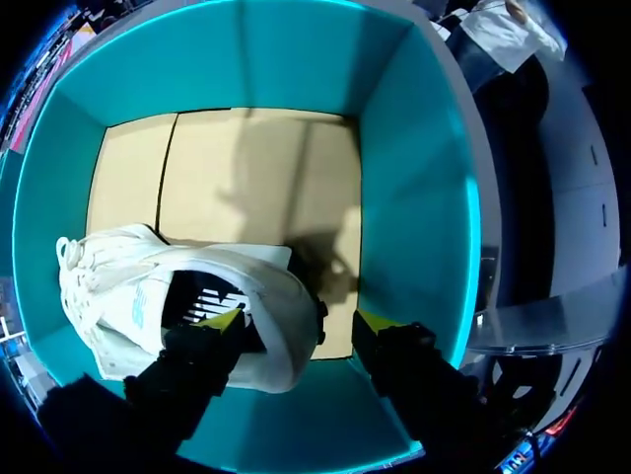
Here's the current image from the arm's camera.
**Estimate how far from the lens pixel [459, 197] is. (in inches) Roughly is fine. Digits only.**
3

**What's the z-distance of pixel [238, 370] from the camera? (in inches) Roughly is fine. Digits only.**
4

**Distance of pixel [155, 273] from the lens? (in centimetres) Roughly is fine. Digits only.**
9

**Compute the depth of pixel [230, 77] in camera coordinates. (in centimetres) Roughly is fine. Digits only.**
14

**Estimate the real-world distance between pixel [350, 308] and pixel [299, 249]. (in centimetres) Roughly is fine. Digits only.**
8

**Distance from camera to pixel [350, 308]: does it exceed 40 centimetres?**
No

